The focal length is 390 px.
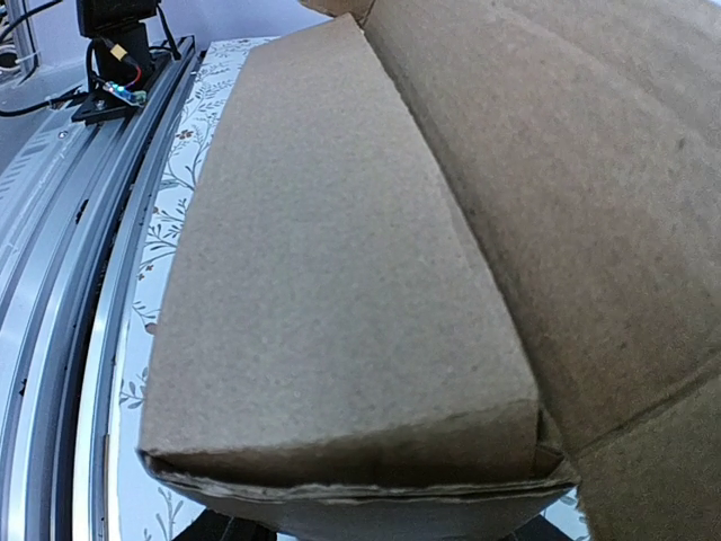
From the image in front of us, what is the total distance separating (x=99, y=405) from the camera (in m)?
0.14

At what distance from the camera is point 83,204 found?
0.20m

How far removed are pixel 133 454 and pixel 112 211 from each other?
0.16 meters

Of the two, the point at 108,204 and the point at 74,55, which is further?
the point at 74,55

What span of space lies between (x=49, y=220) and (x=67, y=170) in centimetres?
6.0

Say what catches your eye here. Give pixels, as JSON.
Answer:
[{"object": "box", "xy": [338, 259]}]

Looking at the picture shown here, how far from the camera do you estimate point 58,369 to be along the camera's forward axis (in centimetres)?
13.4

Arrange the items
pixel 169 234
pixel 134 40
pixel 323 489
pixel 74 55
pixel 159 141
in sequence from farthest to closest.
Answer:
pixel 74 55
pixel 134 40
pixel 159 141
pixel 169 234
pixel 323 489

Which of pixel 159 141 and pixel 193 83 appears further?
pixel 193 83

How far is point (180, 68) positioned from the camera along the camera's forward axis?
0.39 metres

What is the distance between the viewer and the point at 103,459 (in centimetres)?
12.1

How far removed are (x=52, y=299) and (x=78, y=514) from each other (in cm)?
10.8

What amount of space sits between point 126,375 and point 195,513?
64 mm

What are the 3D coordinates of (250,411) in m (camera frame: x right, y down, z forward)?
(-0.013, 0.017, 0.041)

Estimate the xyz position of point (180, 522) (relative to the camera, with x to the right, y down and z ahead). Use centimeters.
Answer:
(-6.1, 8.5, 10.0)

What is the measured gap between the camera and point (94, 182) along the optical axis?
22.1 centimetres

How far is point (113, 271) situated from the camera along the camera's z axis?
186mm

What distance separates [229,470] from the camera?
4.0 centimetres
